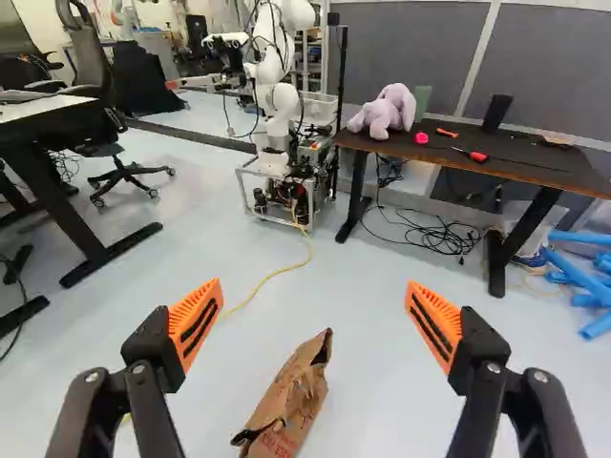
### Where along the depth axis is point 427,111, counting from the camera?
133.6 centimetres

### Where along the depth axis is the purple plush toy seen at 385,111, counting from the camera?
101.4 centimetres

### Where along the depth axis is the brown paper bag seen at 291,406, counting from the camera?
60.3 centimetres

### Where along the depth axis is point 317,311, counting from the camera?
110.9 centimetres

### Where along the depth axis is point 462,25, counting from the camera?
105.7 centimetres

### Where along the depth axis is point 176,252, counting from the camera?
140.9 centimetres

